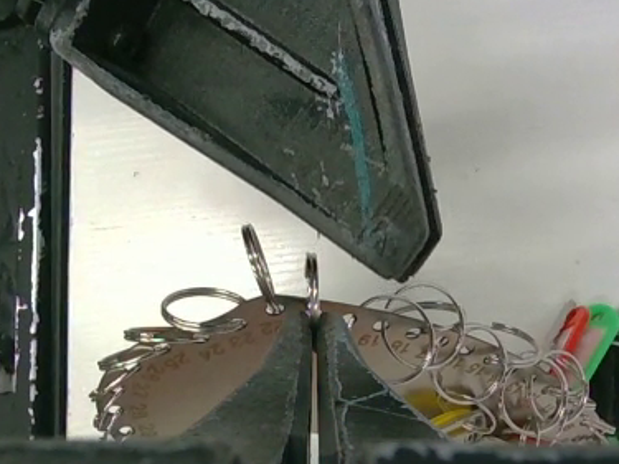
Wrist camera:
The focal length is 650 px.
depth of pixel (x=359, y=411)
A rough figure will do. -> Close to 3 inches.
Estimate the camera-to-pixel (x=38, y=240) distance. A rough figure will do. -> That's 12 inches.
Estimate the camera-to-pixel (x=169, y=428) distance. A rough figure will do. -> 6 inches from the camera.
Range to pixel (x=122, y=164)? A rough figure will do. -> It's about 12 inches away.
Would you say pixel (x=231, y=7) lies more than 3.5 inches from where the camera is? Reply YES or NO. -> YES
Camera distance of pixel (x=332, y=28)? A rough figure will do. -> 5 inches.
